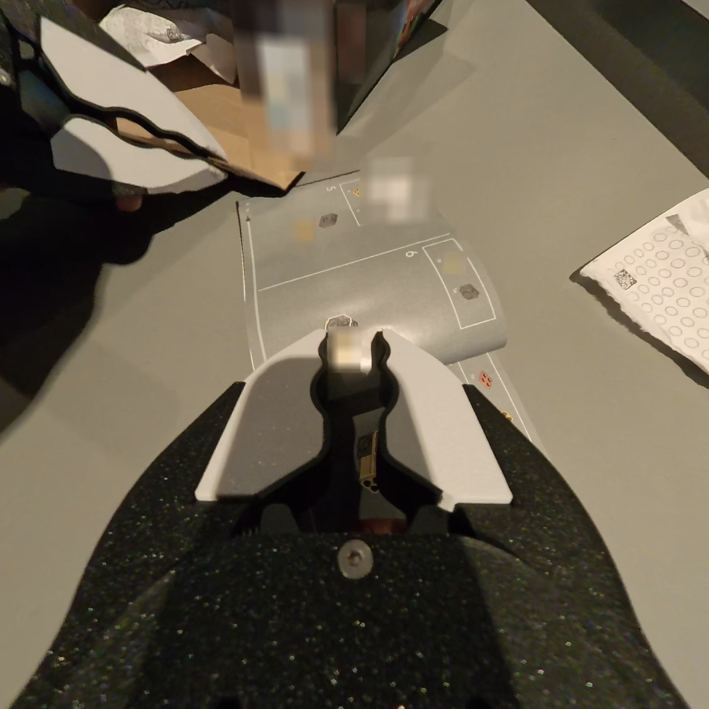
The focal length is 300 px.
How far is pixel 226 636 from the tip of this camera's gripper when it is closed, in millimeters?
115

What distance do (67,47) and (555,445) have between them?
0.31 metres

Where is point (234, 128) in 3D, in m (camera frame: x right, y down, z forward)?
(-0.095, -0.180, 0.237)

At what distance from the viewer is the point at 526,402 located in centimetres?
16.0

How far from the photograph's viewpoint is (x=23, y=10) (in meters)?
0.13

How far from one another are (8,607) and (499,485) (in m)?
0.23

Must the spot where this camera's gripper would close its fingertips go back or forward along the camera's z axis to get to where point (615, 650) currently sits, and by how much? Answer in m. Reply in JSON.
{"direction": "back", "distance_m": 0.100}

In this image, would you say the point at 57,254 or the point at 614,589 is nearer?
the point at 614,589

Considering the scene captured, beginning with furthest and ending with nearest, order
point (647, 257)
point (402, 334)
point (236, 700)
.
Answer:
point (647, 257), point (402, 334), point (236, 700)

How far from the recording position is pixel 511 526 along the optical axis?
2.31 inches

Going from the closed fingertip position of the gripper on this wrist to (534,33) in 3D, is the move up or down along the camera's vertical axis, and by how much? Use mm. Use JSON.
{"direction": "up", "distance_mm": 289}

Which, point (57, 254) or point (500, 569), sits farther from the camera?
point (57, 254)

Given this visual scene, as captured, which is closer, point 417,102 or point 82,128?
point 82,128

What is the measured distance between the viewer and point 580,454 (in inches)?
5.94

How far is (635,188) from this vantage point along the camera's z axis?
0.684 feet

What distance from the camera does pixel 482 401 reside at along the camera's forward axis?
0.292 feet

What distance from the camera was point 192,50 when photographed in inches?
9.34

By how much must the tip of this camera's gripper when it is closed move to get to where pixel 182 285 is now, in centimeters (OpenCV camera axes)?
(-11.4, -3.6, 5.4)

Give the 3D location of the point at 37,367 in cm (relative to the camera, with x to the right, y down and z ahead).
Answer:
(-19.3, 0.8, 18.1)

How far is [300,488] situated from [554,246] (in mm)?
217

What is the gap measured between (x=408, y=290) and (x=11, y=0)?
0.716ft

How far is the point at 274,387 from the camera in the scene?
91 millimetres

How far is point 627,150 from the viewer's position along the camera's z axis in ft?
0.73

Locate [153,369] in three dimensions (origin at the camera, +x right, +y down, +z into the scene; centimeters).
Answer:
(-12.0, 0.9, 17.8)

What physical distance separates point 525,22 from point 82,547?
1.724 ft

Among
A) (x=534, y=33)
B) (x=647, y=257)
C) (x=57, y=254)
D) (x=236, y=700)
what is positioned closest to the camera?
(x=236, y=700)

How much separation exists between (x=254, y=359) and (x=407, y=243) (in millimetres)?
105
